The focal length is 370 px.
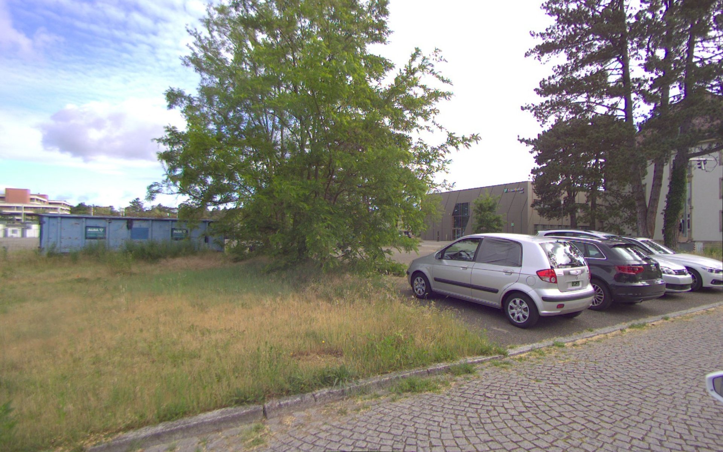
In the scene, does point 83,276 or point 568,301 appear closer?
point 568,301

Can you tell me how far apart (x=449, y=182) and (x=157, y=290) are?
30.1 ft

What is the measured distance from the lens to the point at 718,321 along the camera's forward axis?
21.4 feet

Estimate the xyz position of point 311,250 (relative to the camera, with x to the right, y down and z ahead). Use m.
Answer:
(-1.22, 0.49, 8.54)

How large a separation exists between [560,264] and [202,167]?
9248 millimetres

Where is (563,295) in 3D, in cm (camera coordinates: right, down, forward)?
(320, 103, 595)

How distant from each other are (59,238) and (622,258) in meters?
18.0

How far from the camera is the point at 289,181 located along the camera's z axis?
8767 millimetres

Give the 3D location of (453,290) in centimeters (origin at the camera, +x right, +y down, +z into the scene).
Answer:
(178, 118, 740)

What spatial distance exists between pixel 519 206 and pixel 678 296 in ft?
186

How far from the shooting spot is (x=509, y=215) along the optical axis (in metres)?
64.1

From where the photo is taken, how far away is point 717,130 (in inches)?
764

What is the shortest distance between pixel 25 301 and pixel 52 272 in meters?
4.27

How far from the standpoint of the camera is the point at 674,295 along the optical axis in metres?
9.18

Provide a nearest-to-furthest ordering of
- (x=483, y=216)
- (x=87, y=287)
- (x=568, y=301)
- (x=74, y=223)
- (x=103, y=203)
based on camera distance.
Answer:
(x=568, y=301), (x=87, y=287), (x=74, y=223), (x=103, y=203), (x=483, y=216)

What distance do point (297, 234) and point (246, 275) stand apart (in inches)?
71.5

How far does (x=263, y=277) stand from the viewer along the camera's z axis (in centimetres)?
884

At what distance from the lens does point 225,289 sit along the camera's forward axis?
8.06 meters

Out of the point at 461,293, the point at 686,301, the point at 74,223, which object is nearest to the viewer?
the point at 461,293

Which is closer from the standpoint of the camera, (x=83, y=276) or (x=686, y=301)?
(x=686, y=301)

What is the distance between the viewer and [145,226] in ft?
51.3

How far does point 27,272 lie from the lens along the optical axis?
9962mm

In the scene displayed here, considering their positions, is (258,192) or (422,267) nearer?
(422,267)
